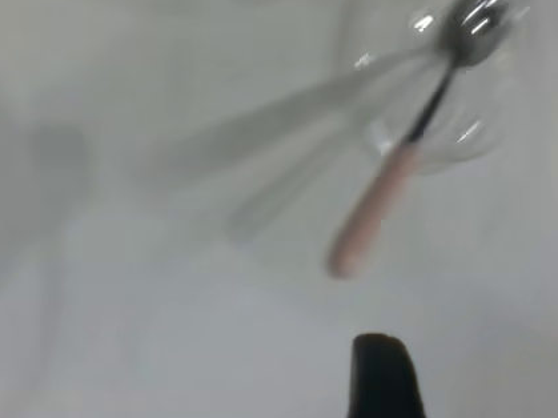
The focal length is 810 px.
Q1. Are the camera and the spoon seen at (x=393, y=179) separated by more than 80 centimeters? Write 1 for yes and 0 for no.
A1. 0

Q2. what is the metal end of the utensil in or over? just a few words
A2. a clear, see-through dish

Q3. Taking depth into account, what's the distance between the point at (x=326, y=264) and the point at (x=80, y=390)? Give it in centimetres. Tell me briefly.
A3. 11.0 centimeters or so.

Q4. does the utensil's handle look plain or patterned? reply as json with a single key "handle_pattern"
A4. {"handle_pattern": "plain"}

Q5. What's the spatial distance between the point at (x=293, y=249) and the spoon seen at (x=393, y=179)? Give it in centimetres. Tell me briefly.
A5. 5.5 centimeters

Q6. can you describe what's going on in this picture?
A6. a spoon with a pinkish-brown handle and a dark metal end lies across a clear dish on a pale, whitish surface. soft grey shadows stretch across the left side, and a dark gripper finger pokes in at the bottom. the whole shot is a bit blurry.

